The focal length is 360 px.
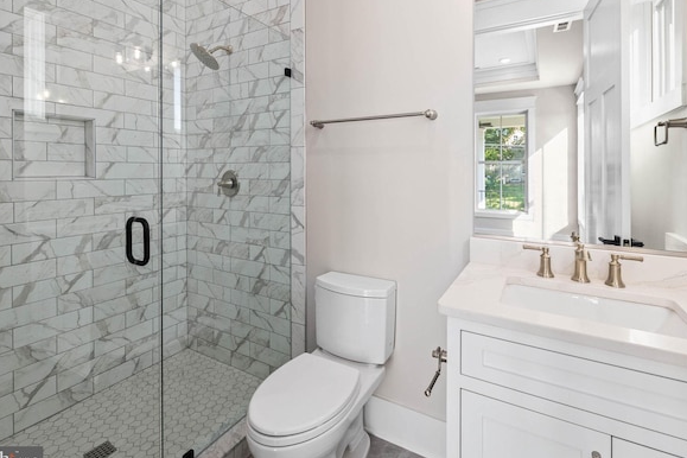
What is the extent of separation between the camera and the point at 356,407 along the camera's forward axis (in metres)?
1.34

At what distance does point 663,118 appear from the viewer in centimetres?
112

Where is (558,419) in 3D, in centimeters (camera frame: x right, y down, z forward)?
(50, 44, 85)

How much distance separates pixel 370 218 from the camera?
169 centimetres

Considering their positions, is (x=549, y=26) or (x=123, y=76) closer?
(x=549, y=26)

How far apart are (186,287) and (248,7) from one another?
163cm

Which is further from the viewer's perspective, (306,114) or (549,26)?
(306,114)

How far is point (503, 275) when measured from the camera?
4.09 ft

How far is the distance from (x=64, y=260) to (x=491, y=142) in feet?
6.53

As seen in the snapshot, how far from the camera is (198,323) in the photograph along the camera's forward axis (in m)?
2.02

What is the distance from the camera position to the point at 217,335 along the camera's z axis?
6.60 ft

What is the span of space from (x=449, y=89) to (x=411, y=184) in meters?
0.42

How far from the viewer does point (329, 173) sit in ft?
5.90

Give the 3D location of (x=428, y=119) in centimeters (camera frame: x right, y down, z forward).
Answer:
(36, -46, 150)

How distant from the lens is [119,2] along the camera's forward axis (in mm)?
1906

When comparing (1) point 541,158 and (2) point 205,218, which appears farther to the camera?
(2) point 205,218

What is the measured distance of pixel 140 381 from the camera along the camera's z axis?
1897 millimetres

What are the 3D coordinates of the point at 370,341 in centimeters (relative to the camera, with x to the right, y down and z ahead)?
(12, 48, 156)

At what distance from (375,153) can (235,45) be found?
952 mm

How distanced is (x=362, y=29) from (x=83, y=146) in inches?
58.3

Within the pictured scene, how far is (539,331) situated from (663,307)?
1.61ft
